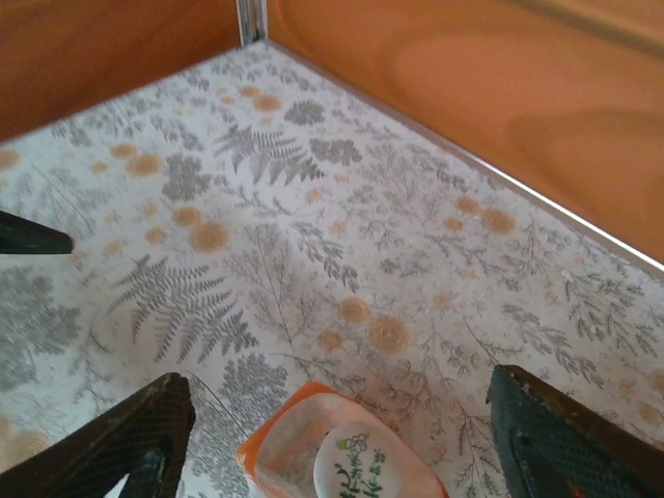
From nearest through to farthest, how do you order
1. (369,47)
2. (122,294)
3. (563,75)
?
1. (122,294)
2. (563,75)
3. (369,47)

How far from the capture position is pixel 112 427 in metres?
0.066

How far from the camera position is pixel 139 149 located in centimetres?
51.2

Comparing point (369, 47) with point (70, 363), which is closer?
point (70, 363)

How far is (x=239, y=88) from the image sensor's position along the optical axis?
23.80 inches

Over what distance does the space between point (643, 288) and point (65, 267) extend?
23.73 inches

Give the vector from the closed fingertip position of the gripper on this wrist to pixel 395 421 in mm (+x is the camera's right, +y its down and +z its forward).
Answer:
(49, 107, 236)

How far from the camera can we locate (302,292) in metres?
0.401

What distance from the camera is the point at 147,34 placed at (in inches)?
24.39

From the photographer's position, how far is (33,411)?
32.0 cm

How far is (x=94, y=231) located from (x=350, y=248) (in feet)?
0.901

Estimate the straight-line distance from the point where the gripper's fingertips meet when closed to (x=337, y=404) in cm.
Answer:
11.0

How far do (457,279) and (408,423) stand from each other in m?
0.159

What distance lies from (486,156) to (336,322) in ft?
1.111

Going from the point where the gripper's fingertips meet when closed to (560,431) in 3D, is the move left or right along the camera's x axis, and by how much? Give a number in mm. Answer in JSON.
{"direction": "right", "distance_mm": 35}

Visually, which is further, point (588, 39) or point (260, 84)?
point (260, 84)

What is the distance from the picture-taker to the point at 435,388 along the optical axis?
0.351 meters

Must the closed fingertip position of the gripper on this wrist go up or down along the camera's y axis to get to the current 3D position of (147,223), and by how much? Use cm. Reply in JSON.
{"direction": "up", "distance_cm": 6.4}

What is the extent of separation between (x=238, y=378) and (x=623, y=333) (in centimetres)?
37.2

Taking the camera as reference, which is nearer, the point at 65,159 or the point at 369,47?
the point at 65,159

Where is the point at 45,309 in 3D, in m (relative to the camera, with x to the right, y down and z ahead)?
(-0.269, 0.053, 0.373)

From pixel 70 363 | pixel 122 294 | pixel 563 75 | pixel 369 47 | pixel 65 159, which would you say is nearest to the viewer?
pixel 70 363

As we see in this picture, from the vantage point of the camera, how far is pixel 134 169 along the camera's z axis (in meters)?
0.490

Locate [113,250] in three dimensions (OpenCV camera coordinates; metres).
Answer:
(-0.228, -0.002, 0.417)

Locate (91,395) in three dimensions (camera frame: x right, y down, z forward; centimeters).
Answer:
(-19.9, 11.8, 33.0)

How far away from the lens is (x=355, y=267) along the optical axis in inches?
16.65

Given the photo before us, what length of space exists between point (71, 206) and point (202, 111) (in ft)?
0.716
